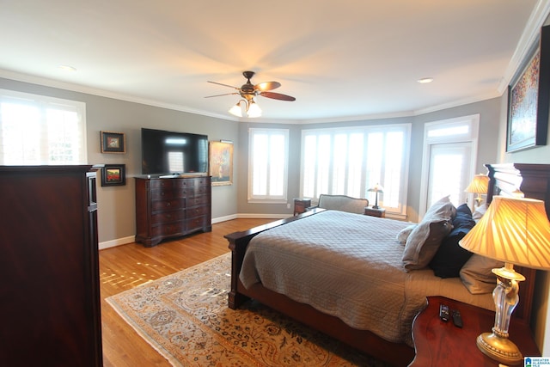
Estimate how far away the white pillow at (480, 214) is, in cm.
249.4
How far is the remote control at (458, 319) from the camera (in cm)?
125.8
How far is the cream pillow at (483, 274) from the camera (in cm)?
150.9
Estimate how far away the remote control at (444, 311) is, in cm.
131.1
